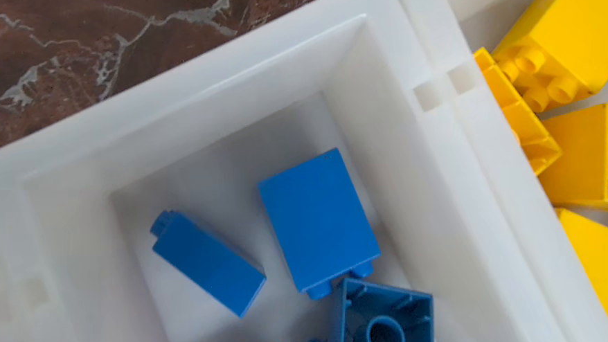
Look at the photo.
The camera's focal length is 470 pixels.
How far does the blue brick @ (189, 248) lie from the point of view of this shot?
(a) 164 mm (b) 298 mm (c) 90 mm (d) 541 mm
(a)
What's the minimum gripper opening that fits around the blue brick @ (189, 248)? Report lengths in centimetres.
1.7 cm
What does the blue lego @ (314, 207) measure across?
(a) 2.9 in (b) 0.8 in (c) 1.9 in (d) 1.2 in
(d)
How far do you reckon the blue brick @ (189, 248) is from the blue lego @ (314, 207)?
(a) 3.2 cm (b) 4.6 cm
(b)
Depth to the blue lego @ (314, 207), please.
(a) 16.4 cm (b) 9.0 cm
(a)
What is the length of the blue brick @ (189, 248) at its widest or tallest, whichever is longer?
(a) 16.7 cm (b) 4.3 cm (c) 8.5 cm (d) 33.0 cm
(b)
